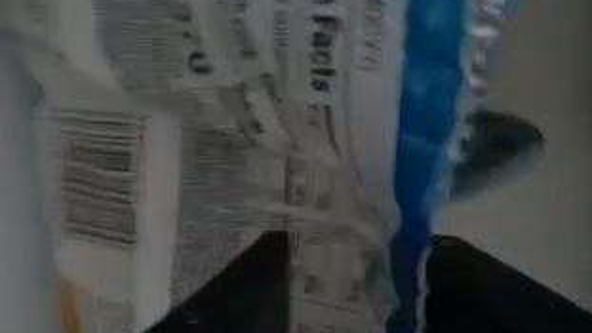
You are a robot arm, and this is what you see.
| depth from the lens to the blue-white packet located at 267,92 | 0.106 metres |
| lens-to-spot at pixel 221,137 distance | 0.120 metres |
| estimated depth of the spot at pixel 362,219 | 0.102 metres |
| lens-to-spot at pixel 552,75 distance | 1.840 metres |
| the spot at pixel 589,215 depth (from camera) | 2.151 metres |
